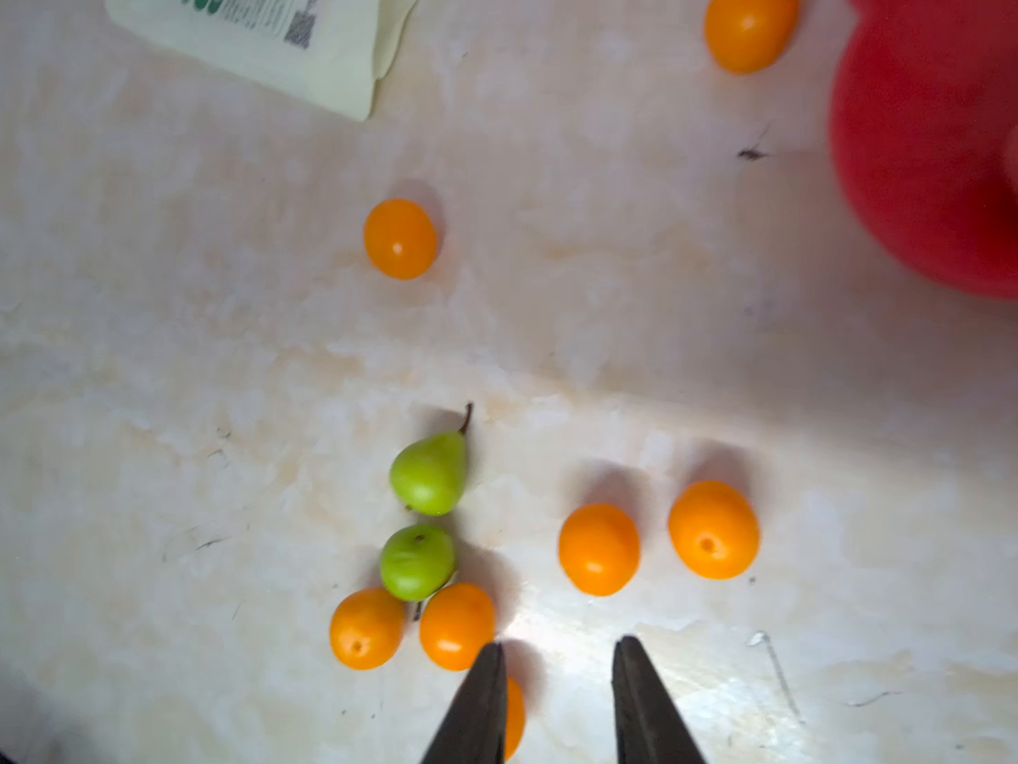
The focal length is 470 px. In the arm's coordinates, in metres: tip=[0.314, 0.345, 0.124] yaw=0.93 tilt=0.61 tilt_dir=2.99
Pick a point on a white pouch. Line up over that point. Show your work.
White pouch: at (309, 47)
Going straight down, the gripper lands at: (624, 559)
Gap right in the image ~ -0.154 m
Gap up in the image ~ 0.222 m
Image right, in the arm's axes = (cos(yaw), sin(yaw)) = (cos(0.93), sin(0.93)) = (0.598, 0.802)
Image up, in the arm's axes = (-sin(yaw), cos(yaw)) = (-0.802, 0.598)
Move = gap right * image right + gap up * image up = -0.154 * (0.598, 0.802) + 0.222 * (-0.802, 0.598) = (-0.270, 0.009) m
Goal = tip + move = (0.314, 0.345) + (-0.270, 0.009) = (0.044, 0.354) m
Length of the move = sqrt((-0.270)**2 + 0.009**2) = 0.270 m
Lined up to begin with (within 0.02 m)? 0.270 >= 0.02, so no
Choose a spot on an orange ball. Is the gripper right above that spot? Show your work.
Orange ball: at (370, 613)
Going straight down, the gripper lands at: (624, 559)
Gap right in the image ~ -0.115 m
Gap up in the image ~ -0.032 m
Image right, in the arm's axes = (cos(yaw), sin(yaw)) = (cos(0.93), sin(0.93)) = (0.598, 0.802)
Image up, in the arm's axes = (-sin(yaw), cos(yaw)) = (-0.802, 0.598)
Move = gap right * image right + gap up * image up = -0.115 * (0.598, 0.802) + (-0.032) * (-0.802, 0.598) = (-0.043, -0.111) m
Goal = tip + move = (0.314, 0.345) + (-0.043, -0.111) = (0.271, 0.234) m
Length of the move = sqrt((-0.043)**2 + (-0.111)**2) = 0.119 m
Lined up (within 0.02 m)? 0.119 >= 0.02, so no
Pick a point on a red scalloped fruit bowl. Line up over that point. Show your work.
Red scalloped fruit bowl: at (945, 65)
Going straight down, the gripper lands at: (624, 559)
Gap right in the image ~ 0.110 m
Gap up in the image ~ 0.159 m
Image right, in the arm's axes = (cos(yaw), sin(yaw)) = (cos(0.93), sin(0.93)) = (0.598, 0.802)
Image up, in the arm's axes = (-sin(yaw), cos(yaw)) = (-0.802, 0.598)
Move = gap right * image right + gap up * image up = 0.110 * (0.598, 0.802) + 0.159 * (-0.802, 0.598) = (-0.062, 0.183) m
Goal = tip + move = (0.314, 0.345) + (-0.062, 0.183) = (0.252, 0.528) m
Length of the move = sqrt((-0.062)**2 + 0.183**2) = 0.193 m
Lined up to begin with (within 0.02 m)? 0.193 >= 0.02, so no
